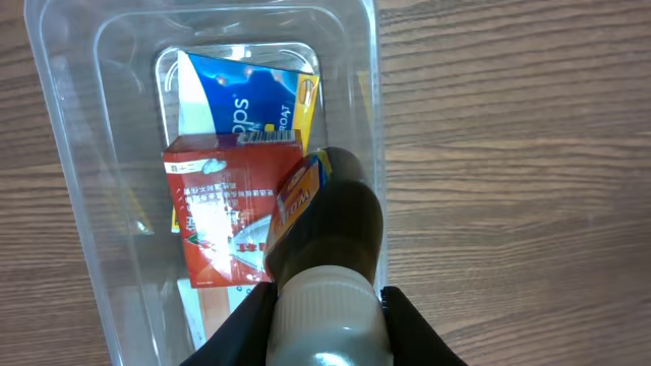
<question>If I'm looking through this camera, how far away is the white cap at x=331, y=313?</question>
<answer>Around 7.3 cm.</answer>
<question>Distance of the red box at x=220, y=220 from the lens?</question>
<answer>Around 18.3 cm.</answer>
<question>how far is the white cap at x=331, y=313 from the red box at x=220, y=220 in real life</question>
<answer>Around 12.6 cm.</answer>
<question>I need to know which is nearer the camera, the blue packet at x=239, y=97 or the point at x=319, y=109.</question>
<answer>The blue packet at x=239, y=97.</answer>
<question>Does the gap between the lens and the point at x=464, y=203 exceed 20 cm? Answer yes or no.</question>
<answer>Yes.</answer>
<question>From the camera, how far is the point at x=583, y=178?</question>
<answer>Around 28.3 cm.</answer>
